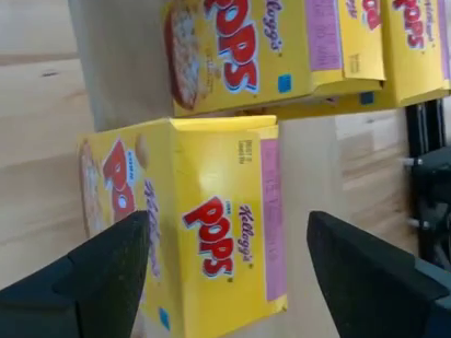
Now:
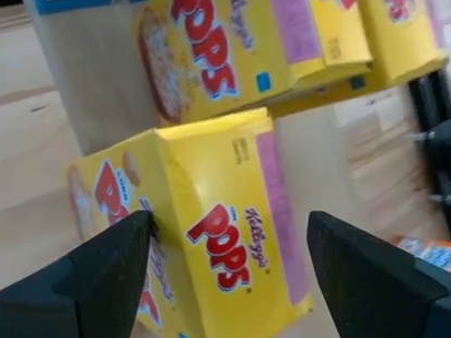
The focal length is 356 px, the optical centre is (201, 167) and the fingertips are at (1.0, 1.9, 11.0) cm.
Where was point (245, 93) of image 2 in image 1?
[265, 91]
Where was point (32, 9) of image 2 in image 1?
out of view
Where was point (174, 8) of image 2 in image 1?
[208, 0]
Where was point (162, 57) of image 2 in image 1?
[187, 44]
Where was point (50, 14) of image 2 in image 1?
out of view
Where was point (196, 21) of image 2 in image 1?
[228, 16]
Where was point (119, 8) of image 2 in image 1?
out of view
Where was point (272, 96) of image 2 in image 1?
[289, 98]
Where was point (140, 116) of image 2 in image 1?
[155, 98]
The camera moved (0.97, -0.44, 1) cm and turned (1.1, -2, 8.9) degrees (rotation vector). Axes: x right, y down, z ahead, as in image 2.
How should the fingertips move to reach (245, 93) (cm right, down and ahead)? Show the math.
Same point in image 1: (265, 91)
Lens distortion: small
Without the rotation = (265, 91) rotated by (-1.1, 2, -8.9) degrees = (266, 88)
Parallax in x = 266 - 245 = 21 px
Pixels from centre = 266 - 201 = 65 px
Depth = (focal length · move right - pixels from centre · move ahead) / parallax = (356 · 0.97 - 65 · 1) / 21 = (345.32 - 65) / 21 = 280.32 / 21 = 13.3 cm
Right of the camera = (x - centre x) · depth / focal length = (245 - 201) · 13.3 / 356 = 1.6 cm
Down from the camera = (y - centre y) · depth / focal length = (93 - 167) · 13.3 / 356 = -2.8 cm
From the fingertips = (right, down, depth) - fingertips = (1.6, -2.8, 13.3) - (1.0, 1.9, 11.0) = (0.6, -4.7, 2.3) cm
Would the fingertips close on that exact spot? no
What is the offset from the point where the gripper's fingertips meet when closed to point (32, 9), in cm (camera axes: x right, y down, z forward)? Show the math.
Same point in image 1: out of view, so can't triangulate
Depth ≈ 19.7 cm
Right of the camera ≈ -9.5 cm
Down from the camera ≈ -8.9 cm
From the fingertips = (right, down, depth) - fingertips = (-9.5, -8.9, 19.7) - (1.0, 1.9, 11.0) = (-10.5, -10.8, 8.7) cm
Would the fingertips close on that exact spot? no
